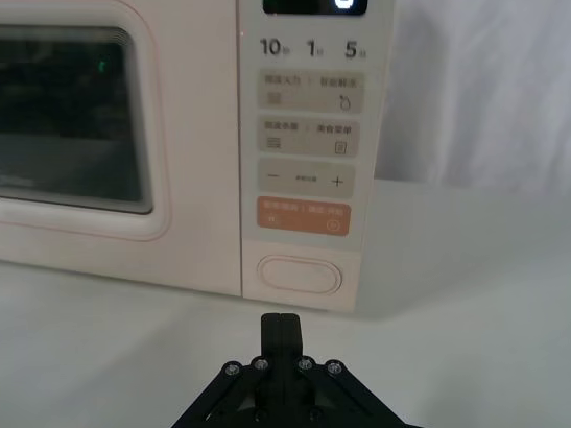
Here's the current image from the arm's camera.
Query: Looking at this photo, what's the depth of the orange key? Answer in mm.
Result: around 260 millimetres
Query: Estimate depth: the microwave door. Answer in mm.
Result: around 269 millimetres
Query: Range to the button? Answer in mm.
Result: around 281 millimetres
Query: how big is the button lengthwise
Answer in mm.
Result: around 58 millimetres
Query: Can you estimate how long the orange key is? Answer in mm.
Result: around 58 millimetres
